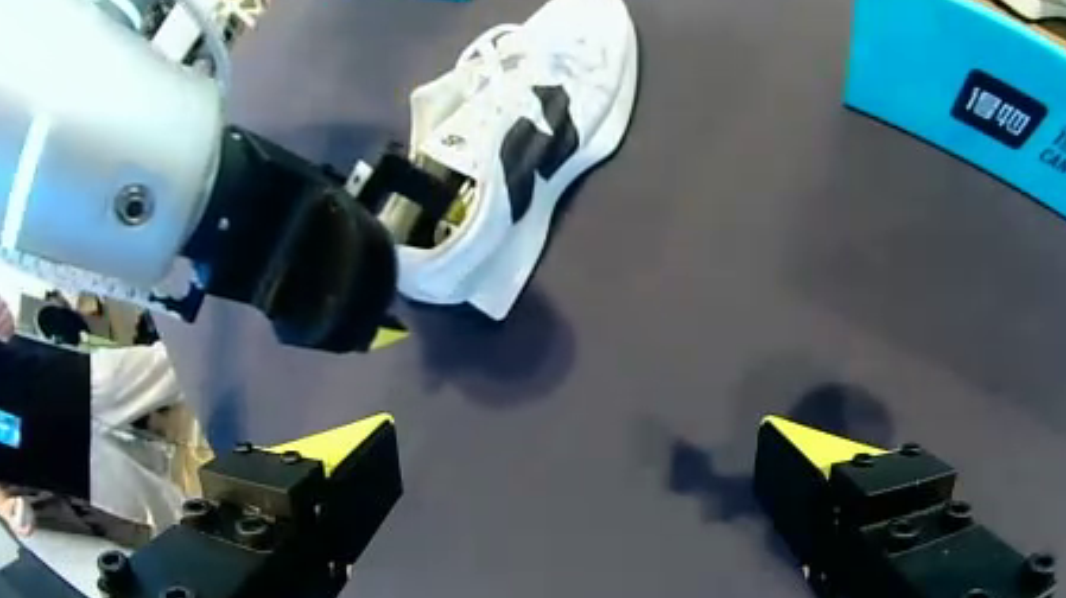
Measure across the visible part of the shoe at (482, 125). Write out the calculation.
True size ≈ 12.7 cm
Edge pixels: (423, 86), (570, 183)
Size in pixels = √((570 − 423)² + (183 − 86)²) = 176 px
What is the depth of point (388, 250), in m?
0.203
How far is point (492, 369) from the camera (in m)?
0.367
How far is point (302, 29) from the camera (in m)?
0.652
